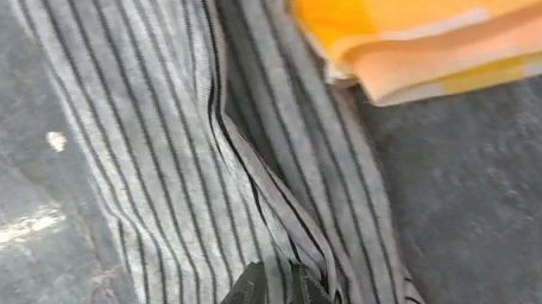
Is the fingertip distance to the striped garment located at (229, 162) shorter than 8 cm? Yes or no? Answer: Yes.
